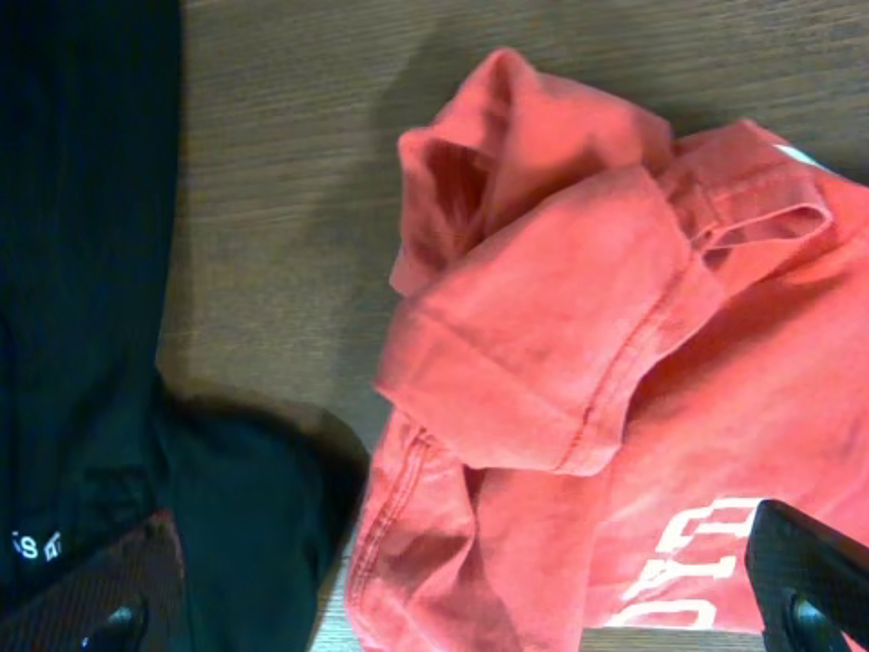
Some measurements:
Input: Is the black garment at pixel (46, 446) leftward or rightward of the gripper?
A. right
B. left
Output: B.
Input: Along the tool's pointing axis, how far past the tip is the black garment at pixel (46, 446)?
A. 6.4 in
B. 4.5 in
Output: A.
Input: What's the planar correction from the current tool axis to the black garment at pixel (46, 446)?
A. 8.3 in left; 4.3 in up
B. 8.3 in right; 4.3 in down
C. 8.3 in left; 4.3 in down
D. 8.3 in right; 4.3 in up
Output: C.
